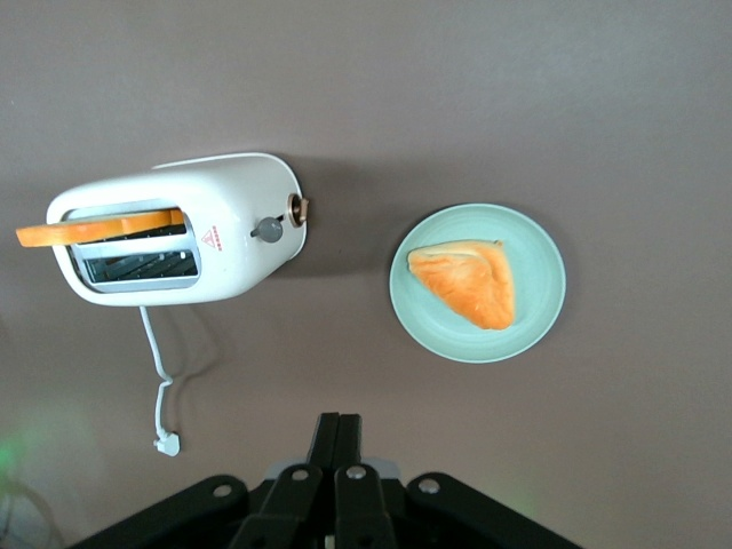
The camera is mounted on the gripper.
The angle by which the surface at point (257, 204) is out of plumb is 2°.
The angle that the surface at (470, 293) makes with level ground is 8°.
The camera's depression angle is 67°.
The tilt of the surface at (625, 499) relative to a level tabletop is 0°.
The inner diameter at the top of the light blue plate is 7.4in.
